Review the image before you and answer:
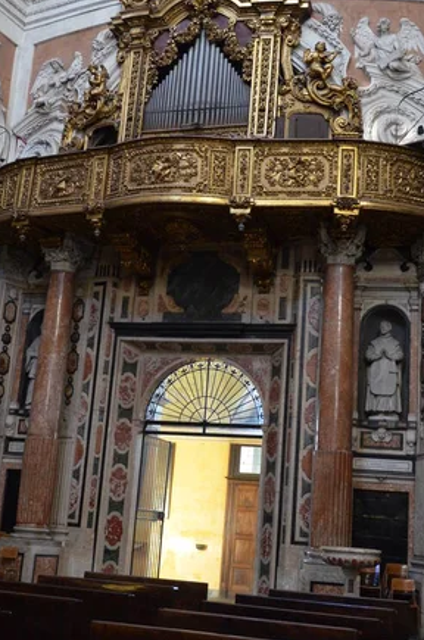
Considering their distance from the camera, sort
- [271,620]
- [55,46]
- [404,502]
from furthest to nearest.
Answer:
[55,46], [404,502], [271,620]

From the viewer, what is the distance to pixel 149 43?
16.0 m

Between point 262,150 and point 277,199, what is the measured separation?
826mm

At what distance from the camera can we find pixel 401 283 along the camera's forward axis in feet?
47.7

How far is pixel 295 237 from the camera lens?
14.6 metres

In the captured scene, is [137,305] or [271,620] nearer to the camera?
[271,620]

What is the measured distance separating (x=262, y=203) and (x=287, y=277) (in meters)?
2.05

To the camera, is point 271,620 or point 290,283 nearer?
point 271,620

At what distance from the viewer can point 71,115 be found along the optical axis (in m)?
16.3

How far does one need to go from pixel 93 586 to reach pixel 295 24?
10.5 meters

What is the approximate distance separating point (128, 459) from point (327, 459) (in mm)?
3716

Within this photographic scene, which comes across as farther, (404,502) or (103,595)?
(404,502)

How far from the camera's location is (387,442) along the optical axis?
1400 cm

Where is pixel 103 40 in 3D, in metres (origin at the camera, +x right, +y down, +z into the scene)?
(-1.98, -5.11, 16.65)

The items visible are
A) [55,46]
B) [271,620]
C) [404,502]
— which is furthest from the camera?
[55,46]

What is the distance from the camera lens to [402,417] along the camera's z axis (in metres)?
14.1

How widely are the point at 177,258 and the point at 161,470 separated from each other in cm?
370

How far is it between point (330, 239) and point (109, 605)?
8383mm

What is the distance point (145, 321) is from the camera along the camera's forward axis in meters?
15.6

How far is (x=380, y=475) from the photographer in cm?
1388

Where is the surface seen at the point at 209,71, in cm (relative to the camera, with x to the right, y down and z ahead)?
(-4, -421, 1544)

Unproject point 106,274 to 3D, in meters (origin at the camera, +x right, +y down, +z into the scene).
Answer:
(-1.83, -0.79, 15.98)

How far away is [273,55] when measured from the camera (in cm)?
1511
